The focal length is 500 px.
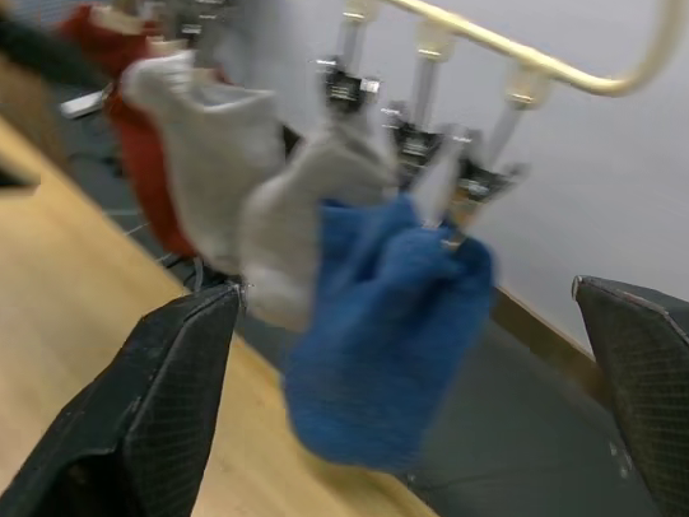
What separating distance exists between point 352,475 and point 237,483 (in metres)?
0.072

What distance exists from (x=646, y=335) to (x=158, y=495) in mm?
75

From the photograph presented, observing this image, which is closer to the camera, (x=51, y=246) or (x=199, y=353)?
(x=199, y=353)

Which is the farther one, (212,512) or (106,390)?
(212,512)

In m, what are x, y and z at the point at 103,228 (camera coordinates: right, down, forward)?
(-0.214, -0.027, 0.446)

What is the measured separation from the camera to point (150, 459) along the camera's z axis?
65mm

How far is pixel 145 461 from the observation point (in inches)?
2.51

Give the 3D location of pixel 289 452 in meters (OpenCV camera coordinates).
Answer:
(-0.036, 0.127, 0.327)

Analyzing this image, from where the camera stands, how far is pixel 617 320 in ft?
0.282

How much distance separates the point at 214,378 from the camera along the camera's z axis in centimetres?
9.1

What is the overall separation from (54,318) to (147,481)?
1.217ft

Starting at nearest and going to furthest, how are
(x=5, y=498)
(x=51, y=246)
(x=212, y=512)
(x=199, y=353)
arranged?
1. (x=5, y=498)
2. (x=199, y=353)
3. (x=212, y=512)
4. (x=51, y=246)

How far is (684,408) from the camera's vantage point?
67 mm

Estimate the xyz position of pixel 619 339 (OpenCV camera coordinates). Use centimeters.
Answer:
(4.8, 1.4, 8.5)

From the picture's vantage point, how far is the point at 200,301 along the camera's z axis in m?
0.087

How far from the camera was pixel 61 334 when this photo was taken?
0.372 metres

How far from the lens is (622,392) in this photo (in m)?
0.084

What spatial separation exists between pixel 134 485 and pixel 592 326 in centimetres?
8.4

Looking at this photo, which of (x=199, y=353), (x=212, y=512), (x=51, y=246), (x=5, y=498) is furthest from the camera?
(x=51, y=246)

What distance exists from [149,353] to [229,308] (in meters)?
0.027

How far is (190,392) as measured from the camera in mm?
77

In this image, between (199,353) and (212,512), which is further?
(212,512)

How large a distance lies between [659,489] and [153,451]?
75 mm
